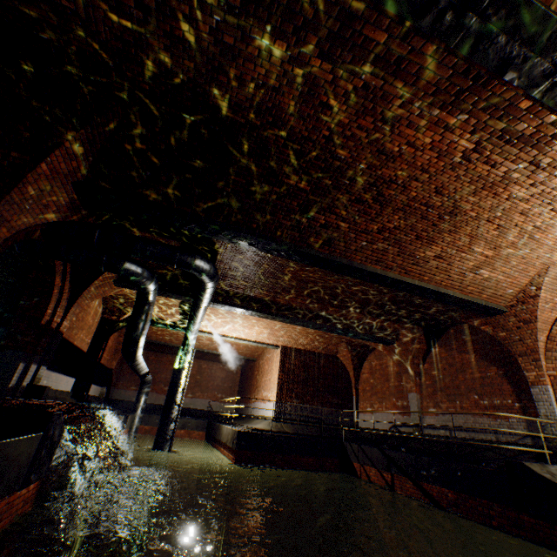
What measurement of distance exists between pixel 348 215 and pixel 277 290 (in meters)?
4.71

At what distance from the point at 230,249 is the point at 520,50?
6.41 meters

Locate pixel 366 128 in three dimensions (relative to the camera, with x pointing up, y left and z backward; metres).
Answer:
(2.35, -1.38, -4.36)

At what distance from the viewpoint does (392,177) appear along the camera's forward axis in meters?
5.21

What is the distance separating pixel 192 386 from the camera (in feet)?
74.6

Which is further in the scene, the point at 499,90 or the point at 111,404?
the point at 111,404

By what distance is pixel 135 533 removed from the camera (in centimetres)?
1107

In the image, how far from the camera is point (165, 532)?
548 inches

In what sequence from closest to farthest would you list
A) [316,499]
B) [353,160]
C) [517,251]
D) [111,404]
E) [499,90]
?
1. [499,90]
2. [353,160]
3. [517,251]
4. [316,499]
5. [111,404]

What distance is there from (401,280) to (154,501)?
1325 centimetres

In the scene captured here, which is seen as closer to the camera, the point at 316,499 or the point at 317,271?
the point at 317,271

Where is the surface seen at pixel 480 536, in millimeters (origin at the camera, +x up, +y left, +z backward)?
(-6417, -5032, -6926)

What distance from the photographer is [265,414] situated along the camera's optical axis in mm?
15859

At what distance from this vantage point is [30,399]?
7.77 m

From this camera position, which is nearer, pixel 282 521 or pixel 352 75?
pixel 352 75

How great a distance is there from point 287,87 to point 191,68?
1371mm

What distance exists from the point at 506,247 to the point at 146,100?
26.7 ft

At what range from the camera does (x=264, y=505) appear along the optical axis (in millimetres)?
10953

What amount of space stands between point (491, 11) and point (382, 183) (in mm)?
2735

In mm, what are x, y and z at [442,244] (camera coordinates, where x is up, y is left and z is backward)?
(812, -3974, -6746)

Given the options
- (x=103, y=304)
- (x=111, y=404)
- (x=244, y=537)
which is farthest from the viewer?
(x=111, y=404)

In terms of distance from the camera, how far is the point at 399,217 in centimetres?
610

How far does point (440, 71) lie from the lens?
3.39m
